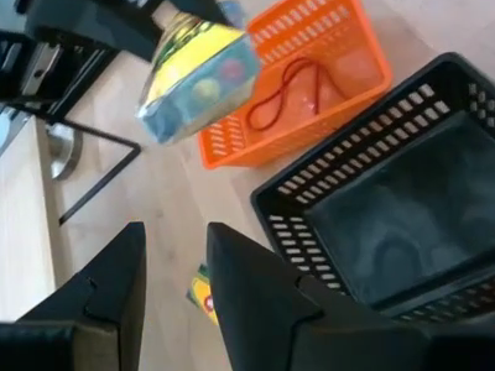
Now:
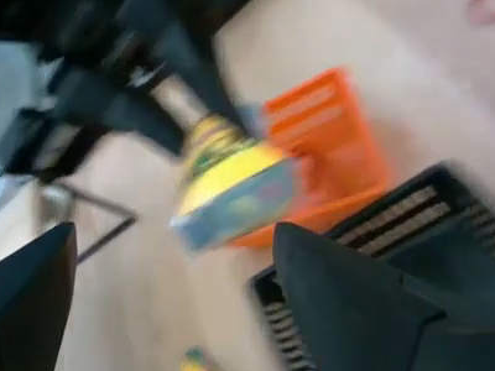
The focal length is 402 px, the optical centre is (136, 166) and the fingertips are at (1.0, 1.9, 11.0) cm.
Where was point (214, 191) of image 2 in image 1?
[175, 79]
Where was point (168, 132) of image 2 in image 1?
[142, 39]
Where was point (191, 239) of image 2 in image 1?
[157, 129]
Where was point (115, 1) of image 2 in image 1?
out of view
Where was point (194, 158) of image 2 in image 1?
[159, 53]
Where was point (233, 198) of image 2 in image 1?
[193, 84]
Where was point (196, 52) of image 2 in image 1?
out of view
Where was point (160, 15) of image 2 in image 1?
out of view
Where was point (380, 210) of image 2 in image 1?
[378, 115]
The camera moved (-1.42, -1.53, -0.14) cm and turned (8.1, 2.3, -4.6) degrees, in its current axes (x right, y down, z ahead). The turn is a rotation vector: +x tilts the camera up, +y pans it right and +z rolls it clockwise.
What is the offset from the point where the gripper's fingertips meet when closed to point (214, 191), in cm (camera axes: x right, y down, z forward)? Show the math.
In image 1: (175, 79)
Lens distortion: small
With the camera's turn undone = (175, 79) rotated by (-8.1, -2.3, 4.6) degrees = (163, 140)
Parallax in x = 163 - 214 = -51 px
Pixels from centre = 163 - 136 = 27 px
Depth = (focal length * move right - pixels from centre * move ahead) / parallax = (402 * (-1.42) - 27 * (-0.14)) / (-51) = (-570.84 - (-3.78)) / (-51) = -567.06 / (-51) = 11.1 cm
Right of the camera = (x - centre x) * depth / focal length = (214 - 136) * 11.1 / 402 = 2.2 cm
Down from the camera = (y - centre y) * depth / focal length = (191 - 166) * 11.1 / 402 = 0.7 cm
Offset = (right, down, depth) - fingertips = (2.2, 0.7, 11.1) - (1.0, 1.9, 11.0) = (1.2, -1.2, 0.1) cm
Is that point where the fingertips would close? maybe
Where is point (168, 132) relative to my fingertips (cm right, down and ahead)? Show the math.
In image 1: (142, 39)
Lens distortion: small
With the camera's turn undone = (142, 39) rotated by (-8.1, -2.3, 4.6) degrees = (134, 99)
Parallax in x = 134 - 168 = -34 px
Pixels from centre = 134 - 136 = -2 px
Depth = (focal length * move right - pixels from centre * move ahead) / parallax = (402 * (-1.42) - (-2) * (-0.14)) / (-34) = (-570.84 - 0.28) / (-34) = -571.12 / (-34) = 16.8 cm
Right of the camera = (x - centre x) * depth / focal length = (168 - 136) * 16.8 / 402 = 1.3 cm
Down from the camera = (y - centre y) * depth / focal length = (132 - 166) * 16.8 / 402 = -1.4 cm
Offset = (right, down, depth) - fingertips = (1.3, -1.4, 16.8) - (1.0, 1.9, 11.0) = (0.3, -3.3, 5.8) cm
Is that point where the fingertips would close? no
